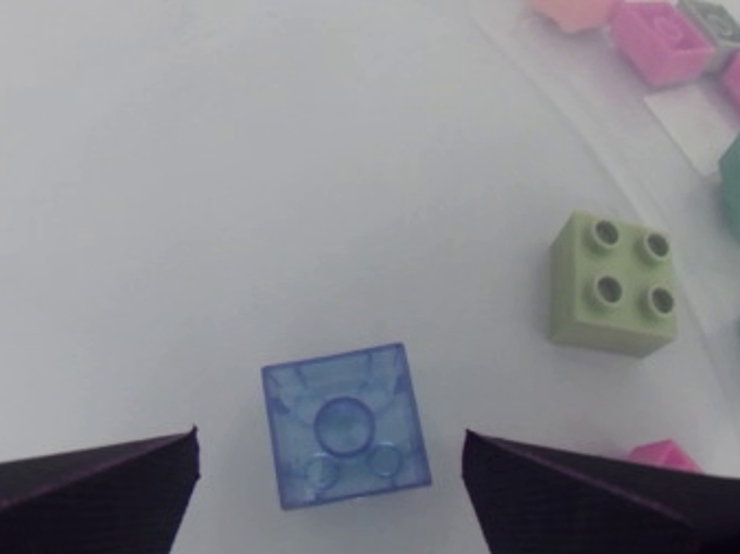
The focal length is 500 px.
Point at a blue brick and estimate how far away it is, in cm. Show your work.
Location: (340, 397)
Opposite edges: (271, 439), (416, 414)
Span in the image = sqrt((416 - 271)^2 + (439 - 414)^2) = 147 px
Actual span ≈ 3.1 cm
Depth = focal length * actual span / span in the image = 500 * 3.1 / 147 = 10.5 cm
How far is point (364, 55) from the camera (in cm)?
16.8
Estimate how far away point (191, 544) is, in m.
0.116
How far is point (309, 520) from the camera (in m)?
0.117
